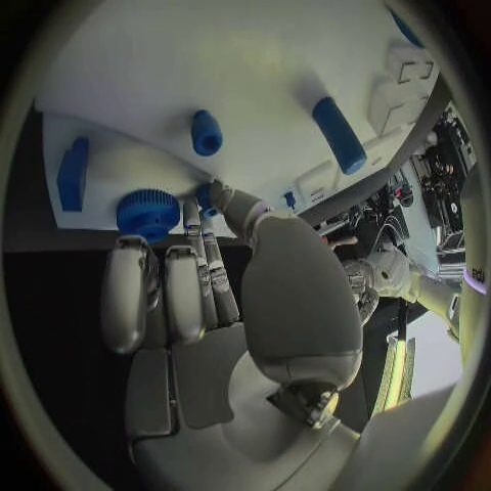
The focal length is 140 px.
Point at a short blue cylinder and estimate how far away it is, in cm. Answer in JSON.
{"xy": [208, 132], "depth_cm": 5.0}
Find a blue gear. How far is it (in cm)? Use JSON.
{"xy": [148, 212], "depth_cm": 9.7}
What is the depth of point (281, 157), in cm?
10.7
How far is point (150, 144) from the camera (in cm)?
5.6
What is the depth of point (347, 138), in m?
0.05
